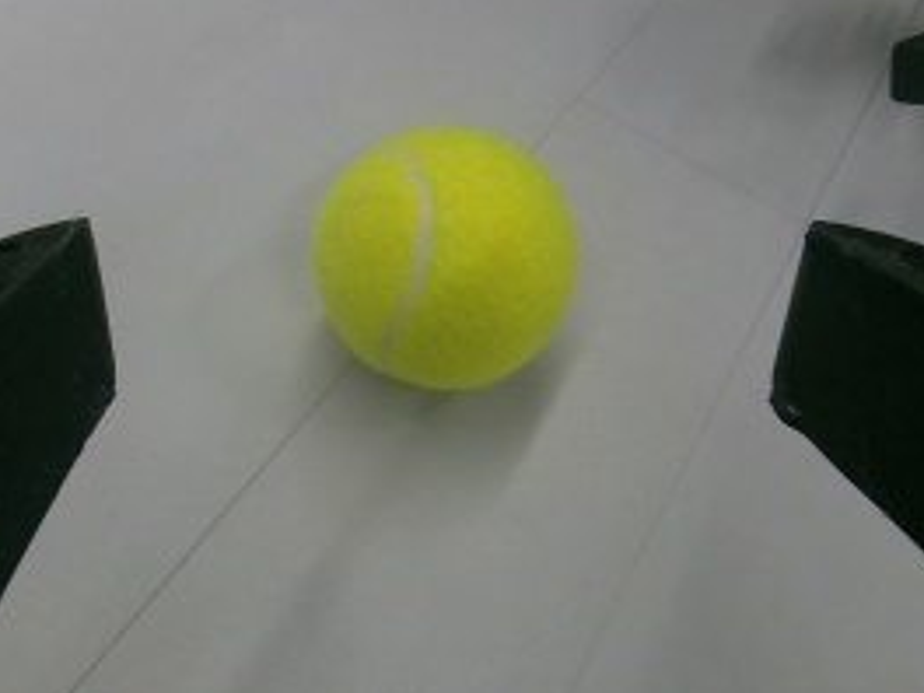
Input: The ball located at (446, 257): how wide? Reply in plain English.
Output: A gripper closing on the ball located at (446, 257) needs an opening of about 61 mm.
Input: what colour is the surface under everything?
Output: it's light grey.
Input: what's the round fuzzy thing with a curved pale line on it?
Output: it's a tennis ball.
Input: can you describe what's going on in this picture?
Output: a yellow-green tennis ball is sitting on a plain light grey surface with thin lines running across it. dark gripper fingers show at the left and right edges, with the ball between them. there's also a small dark piece poking in near the top right corner.
